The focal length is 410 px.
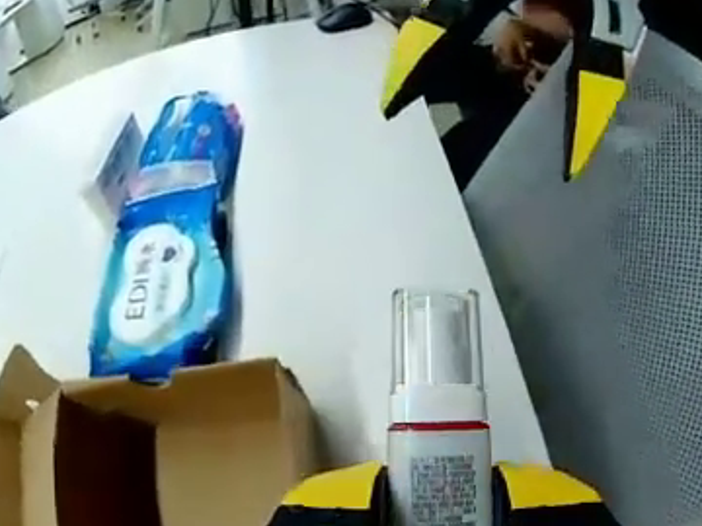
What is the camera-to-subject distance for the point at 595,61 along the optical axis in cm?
13.6

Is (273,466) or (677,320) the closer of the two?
(677,320)

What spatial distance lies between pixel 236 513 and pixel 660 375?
0.969ft

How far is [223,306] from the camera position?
0.998 ft

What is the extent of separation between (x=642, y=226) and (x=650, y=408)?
0.123 m

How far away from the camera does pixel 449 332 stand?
11.1 cm

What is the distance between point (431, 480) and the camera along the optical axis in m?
0.092

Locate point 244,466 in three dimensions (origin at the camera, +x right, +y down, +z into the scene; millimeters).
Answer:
(-79, 135, 252)

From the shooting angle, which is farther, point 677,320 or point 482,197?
point 482,197

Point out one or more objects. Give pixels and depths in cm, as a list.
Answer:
- white table (332, 211): 37.9 cm
- smooth plastic bottle (441, 493): 8.9 cm
- open shoe box (137, 493): 23.2 cm
- wipes pack (166, 250): 32.7 cm

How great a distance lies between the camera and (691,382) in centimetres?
17.9

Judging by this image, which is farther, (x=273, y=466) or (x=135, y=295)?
(x=135, y=295)

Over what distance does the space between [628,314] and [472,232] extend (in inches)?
6.23

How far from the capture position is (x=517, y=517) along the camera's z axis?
7.1cm

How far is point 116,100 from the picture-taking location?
56.6cm

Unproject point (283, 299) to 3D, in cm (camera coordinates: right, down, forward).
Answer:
(-5.5, 2.8, 32.9)

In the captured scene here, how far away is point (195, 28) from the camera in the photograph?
90.13 inches

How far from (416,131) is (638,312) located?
1.005ft
